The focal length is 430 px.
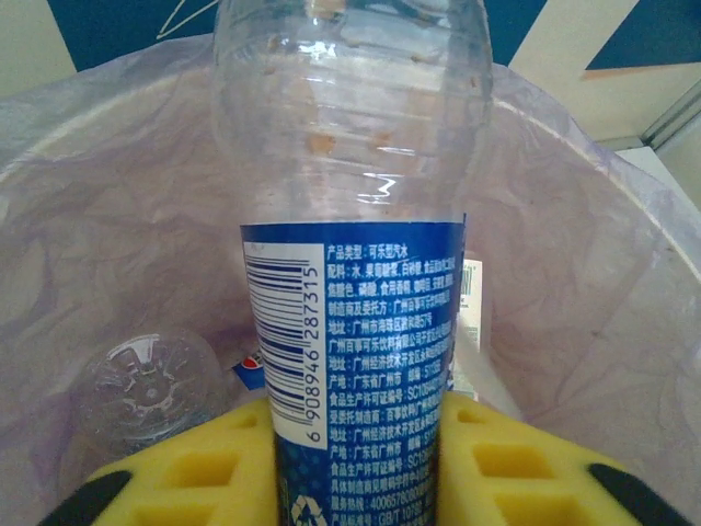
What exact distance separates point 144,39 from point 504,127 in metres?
0.279

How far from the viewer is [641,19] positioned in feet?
1.565

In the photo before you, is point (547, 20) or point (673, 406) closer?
point (673, 406)

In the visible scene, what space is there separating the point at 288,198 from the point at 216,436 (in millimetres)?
45

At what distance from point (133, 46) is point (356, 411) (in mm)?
353

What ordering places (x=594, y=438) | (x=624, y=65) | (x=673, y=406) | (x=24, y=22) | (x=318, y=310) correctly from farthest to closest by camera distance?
(x=624, y=65), (x=24, y=22), (x=594, y=438), (x=673, y=406), (x=318, y=310)

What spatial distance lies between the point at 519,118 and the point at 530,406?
0.492 ft

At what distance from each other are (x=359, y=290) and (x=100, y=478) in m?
0.047

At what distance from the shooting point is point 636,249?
173mm

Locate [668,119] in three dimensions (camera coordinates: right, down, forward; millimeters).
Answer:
(514, -230, 689)

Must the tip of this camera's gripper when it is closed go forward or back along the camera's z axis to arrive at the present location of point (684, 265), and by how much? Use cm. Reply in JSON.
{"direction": "forward", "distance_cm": 6.7}

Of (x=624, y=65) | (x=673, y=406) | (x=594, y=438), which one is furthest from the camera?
(x=624, y=65)

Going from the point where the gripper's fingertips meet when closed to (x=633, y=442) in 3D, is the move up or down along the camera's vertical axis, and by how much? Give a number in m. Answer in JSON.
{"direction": "down", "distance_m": 0.036}

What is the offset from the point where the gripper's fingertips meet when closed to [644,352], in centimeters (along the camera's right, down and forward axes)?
(11.5, 0.1, 7.6)

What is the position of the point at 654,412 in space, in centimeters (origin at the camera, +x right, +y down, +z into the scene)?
(11.5, 5.7, 16.2)

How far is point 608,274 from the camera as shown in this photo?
7.27 inches

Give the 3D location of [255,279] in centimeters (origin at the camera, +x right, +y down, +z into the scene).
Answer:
(-1.7, 0.3, 7.7)

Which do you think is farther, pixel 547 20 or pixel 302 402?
pixel 547 20

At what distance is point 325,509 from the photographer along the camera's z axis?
0.069 meters

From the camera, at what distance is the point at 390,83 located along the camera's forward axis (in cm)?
8.7

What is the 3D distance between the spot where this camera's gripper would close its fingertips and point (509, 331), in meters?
0.177

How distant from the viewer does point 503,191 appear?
0.210 metres

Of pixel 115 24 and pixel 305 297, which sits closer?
pixel 305 297

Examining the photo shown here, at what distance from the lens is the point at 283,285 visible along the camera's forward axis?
0.233 ft

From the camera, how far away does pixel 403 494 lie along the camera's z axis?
0.233 ft

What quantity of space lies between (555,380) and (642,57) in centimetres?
52.5

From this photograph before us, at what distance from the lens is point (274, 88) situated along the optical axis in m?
0.088
